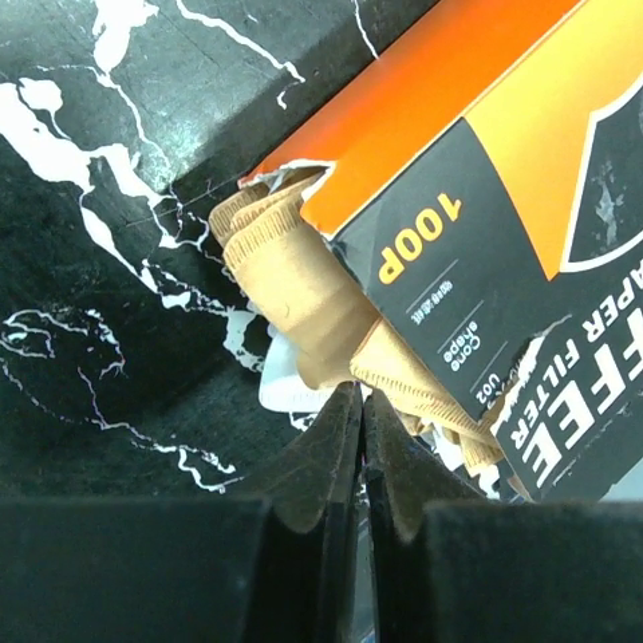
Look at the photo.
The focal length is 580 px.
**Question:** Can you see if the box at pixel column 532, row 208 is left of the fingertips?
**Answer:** No.

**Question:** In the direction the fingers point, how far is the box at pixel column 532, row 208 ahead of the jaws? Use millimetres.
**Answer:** Around 32mm to go.

